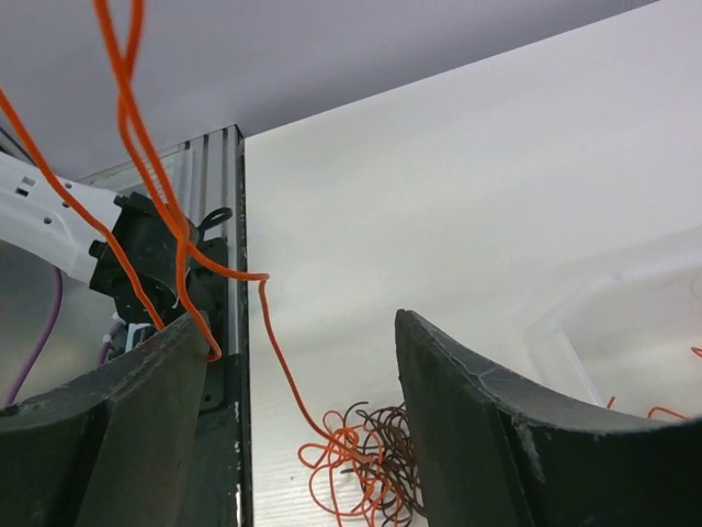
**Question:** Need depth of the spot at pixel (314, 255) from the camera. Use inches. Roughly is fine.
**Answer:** Looks like 19 in.

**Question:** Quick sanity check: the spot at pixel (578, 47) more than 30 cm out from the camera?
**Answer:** Yes

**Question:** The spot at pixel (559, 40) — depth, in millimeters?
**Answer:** Looks like 586 mm.

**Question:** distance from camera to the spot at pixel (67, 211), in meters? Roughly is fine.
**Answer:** Roughly 0.33 m.

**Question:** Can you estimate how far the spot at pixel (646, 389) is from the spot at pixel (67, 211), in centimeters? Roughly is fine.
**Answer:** Best guess: 43 cm.

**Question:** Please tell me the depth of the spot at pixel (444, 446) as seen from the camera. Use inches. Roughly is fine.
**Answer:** Roughly 4 in from the viewpoint.

